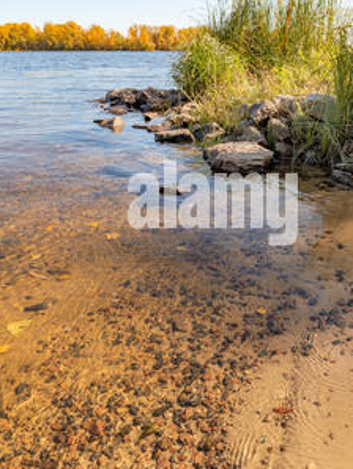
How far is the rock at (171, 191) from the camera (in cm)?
441.6
